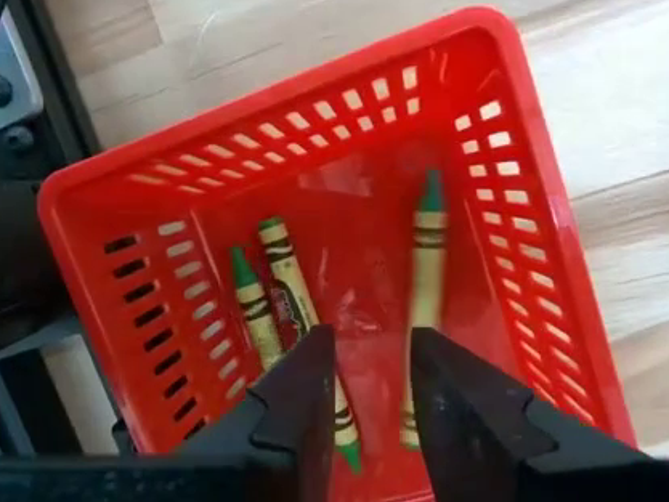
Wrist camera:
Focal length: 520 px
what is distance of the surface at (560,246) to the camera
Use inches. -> 4.4in.
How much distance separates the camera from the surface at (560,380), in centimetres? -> 13.7cm.
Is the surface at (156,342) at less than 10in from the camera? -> Yes.
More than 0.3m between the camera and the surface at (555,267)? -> No.
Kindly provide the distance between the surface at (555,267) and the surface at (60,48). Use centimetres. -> 16.7cm.
